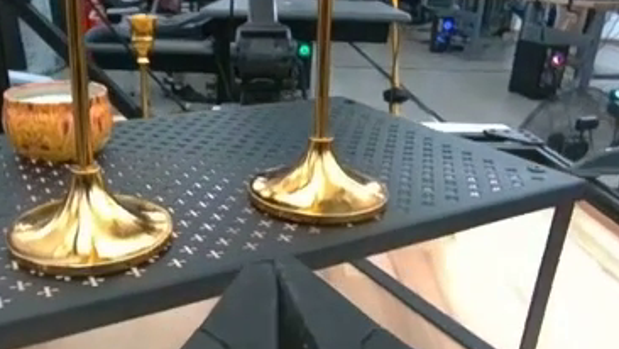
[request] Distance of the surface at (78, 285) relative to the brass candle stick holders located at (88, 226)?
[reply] It's about 2.5 cm.
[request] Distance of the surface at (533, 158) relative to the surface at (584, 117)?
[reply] It's about 213.5 cm.
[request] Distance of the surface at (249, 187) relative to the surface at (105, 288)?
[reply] It's about 10.2 cm.
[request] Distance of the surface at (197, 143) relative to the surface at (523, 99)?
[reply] It's about 486.9 cm.
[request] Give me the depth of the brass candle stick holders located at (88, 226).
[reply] Maybe 19.8 cm.
